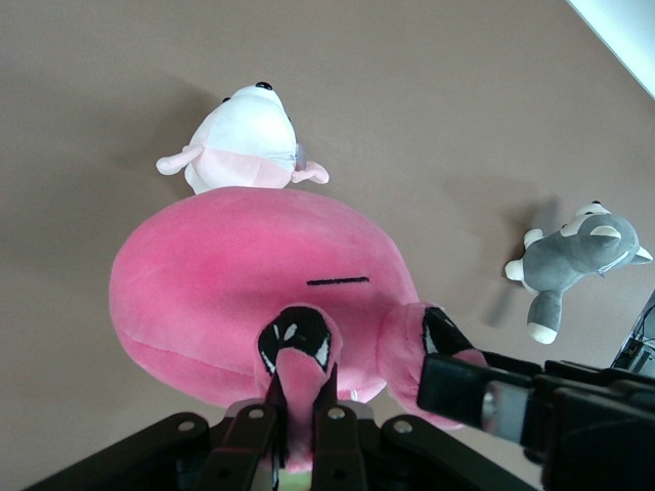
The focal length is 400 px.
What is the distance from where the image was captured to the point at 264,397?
139 millimetres

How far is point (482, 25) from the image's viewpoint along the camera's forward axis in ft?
1.974

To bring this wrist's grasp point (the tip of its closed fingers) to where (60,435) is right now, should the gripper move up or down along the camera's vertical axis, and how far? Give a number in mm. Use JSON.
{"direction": "down", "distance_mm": 182}

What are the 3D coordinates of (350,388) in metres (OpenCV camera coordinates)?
(0.009, 0.066, 0.189)

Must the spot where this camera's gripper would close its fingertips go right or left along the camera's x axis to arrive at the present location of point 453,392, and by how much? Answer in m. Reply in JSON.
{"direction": "right", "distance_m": 0.060}

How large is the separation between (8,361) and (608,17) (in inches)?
40.32

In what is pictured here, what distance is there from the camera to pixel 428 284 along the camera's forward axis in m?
0.699

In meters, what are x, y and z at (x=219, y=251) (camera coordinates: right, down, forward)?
(-0.053, 0.001, 0.190)

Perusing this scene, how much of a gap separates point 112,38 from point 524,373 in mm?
500

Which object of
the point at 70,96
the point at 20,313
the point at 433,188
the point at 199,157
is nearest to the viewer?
the point at 199,157

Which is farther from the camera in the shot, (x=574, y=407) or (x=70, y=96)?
(x=70, y=96)

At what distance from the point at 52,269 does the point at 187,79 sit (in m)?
0.276

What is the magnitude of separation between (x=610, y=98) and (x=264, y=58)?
67.3 centimetres

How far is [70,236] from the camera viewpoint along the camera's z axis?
0.462 m

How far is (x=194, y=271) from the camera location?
0.616 ft

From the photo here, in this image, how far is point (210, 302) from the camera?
0.185m

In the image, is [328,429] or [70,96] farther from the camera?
[70,96]

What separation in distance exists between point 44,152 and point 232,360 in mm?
399

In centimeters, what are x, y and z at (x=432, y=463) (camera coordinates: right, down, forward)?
(2.4, 5.2, 9.5)

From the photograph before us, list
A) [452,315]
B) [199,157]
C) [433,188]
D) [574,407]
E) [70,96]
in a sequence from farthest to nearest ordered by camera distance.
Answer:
[452,315], [433,188], [70,96], [199,157], [574,407]

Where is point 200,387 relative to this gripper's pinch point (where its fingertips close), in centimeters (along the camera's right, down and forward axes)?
(-5.0, 0.2, 1.9)

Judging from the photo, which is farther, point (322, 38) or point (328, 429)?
point (322, 38)

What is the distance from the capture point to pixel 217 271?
7.39 inches

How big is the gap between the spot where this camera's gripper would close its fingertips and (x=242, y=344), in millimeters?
39

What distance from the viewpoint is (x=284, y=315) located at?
16.0 centimetres

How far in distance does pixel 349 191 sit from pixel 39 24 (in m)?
0.401

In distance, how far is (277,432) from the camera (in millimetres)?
120
